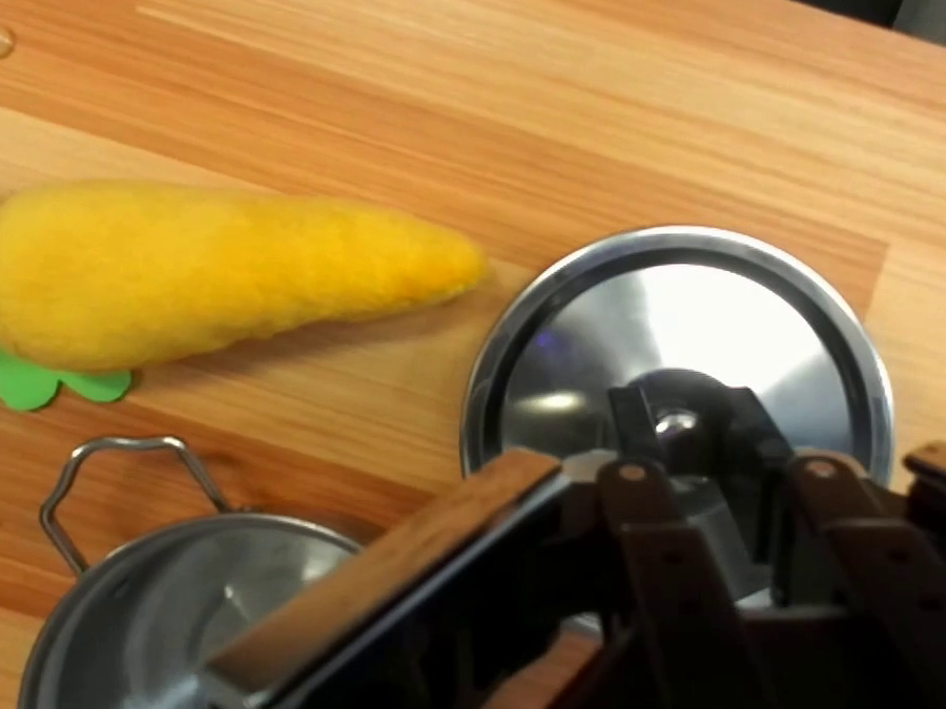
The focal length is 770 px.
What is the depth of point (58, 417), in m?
0.192
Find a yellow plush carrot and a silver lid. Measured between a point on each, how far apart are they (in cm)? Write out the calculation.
Yellow plush carrot: pixel (203, 276), depth ≈ 15.8 cm
Silver lid: pixel (571, 346), depth ≈ 18.0 cm
Offset across the image ≈ 7.7 cm
Depth offset = 18.0 - 15.8 = 2.2 cm
Distance = sqrt(offset across the image^2 + depth offset^2) = sqrt(7.7^2 + 2.2^2) = 8.0 cm
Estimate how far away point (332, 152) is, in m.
0.189
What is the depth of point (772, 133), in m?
0.188
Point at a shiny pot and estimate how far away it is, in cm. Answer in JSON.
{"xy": [193, 607], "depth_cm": 18.7}
